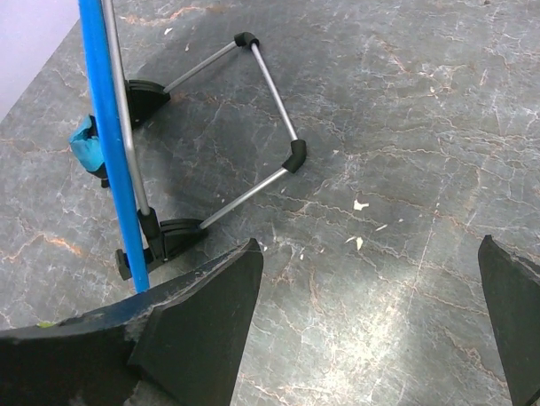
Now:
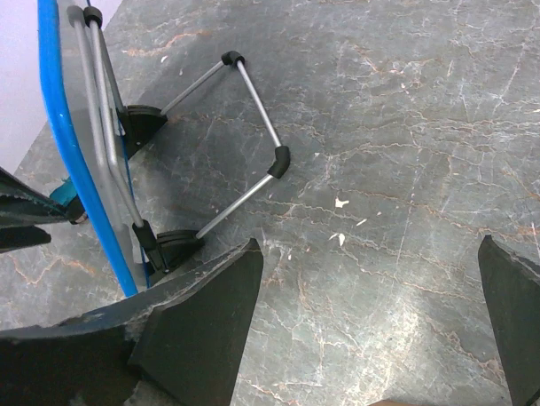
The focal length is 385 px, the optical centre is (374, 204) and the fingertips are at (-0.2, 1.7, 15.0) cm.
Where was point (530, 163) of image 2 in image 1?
out of view
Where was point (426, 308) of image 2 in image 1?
[447, 322]
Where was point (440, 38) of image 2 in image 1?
[474, 45]
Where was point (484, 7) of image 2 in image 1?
[522, 17]
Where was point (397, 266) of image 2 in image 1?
[418, 277]
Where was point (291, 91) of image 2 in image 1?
[310, 82]
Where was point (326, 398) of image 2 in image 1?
out of view
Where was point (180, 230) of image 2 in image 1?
[183, 218]
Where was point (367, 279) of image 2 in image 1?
[385, 287]
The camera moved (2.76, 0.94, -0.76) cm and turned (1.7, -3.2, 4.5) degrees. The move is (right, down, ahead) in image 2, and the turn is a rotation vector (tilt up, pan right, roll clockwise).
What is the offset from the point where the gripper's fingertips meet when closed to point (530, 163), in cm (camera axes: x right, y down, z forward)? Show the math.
Match in image 1: out of view, so can't triangulate
Depth by eye ≈ 21.0 cm
Right of the camera = (x − centre x) × depth / focal length = (530 − 374) × 21.0 / 385 = 8.5 cm
Down from the camera = (y − centre y) × depth / focal length = (163 − 204) × 21.0 / 385 = -2.2 cm
Offset = (right, down, depth) − fingertips = (8.5, -2.2, 21.0) − (-0.2, 1.7, 15.0) = (8.7, -3.9, 6.0) cm
Between the fingers? no
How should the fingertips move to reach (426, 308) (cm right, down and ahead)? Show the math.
Match in image 1: (447, 322)
Lens distortion: small
Without the rotation = (447, 322) rotated by (-1.7, 3.2, -4.5) degrees = (480, 329)
Disparity in x = 480 − 426 = 54 px
Pixels from centre = 480 − 374 = 106 px
Depth = (focal length × move right − pixels from centre × move ahead) / disparity = (385 × 2.76 − 106 × (-0.76)) / 54 = (1062.6 − (-80.56)) / 54 = 1143.16 / 54 = 21.2 cm
Right of the camera = (x − centre x) × depth / focal length = (426 − 374) × 21.2 / 385 = 2.9 cm
Down from the camera = (y − centre y) × depth / focal length = (308 − 204) × 21.2 / 385 = 5.7 cm
Offset = (right, down, depth) − fingertips = (2.9, 5.7, 21.2) − (-0.2, 1.7, 15.0) = (3.1, 4.0, 6.2) cm
Between the fingers? no
